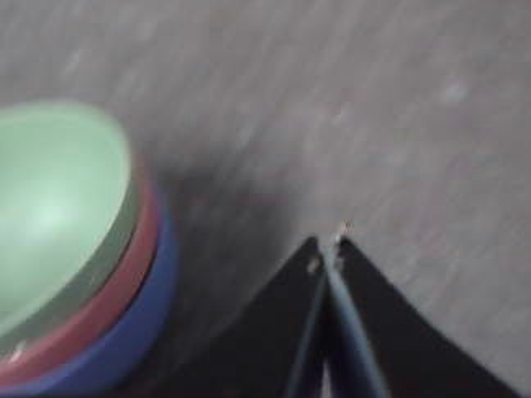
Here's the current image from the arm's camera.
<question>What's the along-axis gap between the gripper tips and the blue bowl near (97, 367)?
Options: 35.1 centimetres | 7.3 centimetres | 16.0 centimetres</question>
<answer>16.0 centimetres</answer>
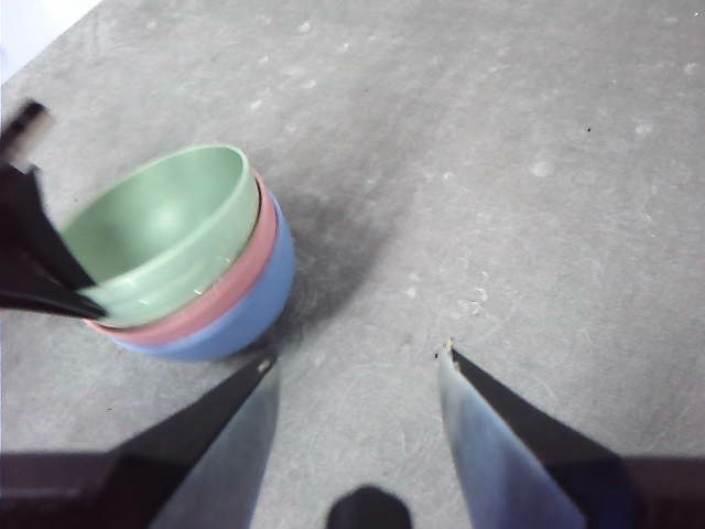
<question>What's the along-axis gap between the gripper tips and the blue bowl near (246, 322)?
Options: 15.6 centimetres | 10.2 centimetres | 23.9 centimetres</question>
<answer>15.6 centimetres</answer>
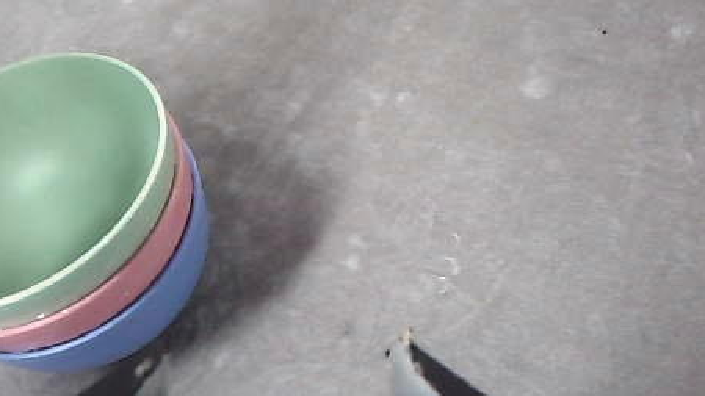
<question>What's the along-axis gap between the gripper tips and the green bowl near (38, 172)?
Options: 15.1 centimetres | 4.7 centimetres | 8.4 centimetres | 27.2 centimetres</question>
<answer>27.2 centimetres</answer>
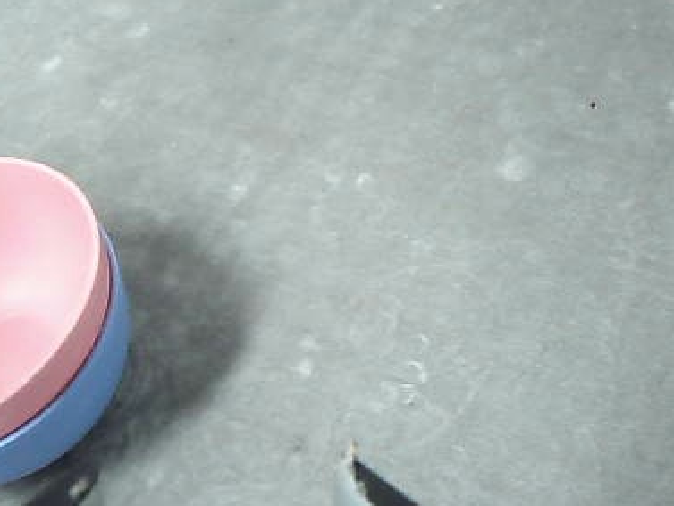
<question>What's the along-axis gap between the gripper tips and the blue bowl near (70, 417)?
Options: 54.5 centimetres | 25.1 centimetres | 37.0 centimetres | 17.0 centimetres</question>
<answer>17.0 centimetres</answer>
